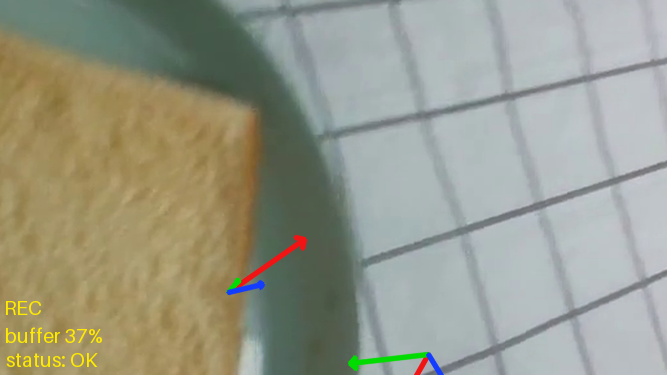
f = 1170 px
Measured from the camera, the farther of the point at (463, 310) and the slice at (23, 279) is the point at (463, 310).
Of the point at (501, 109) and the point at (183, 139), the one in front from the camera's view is the point at (183, 139).
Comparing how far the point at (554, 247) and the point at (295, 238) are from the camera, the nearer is the point at (295, 238).
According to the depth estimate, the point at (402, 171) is 15 inches from the camera.
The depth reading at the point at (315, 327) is 13 inches.
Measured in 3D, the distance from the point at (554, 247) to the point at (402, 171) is 3 inches.
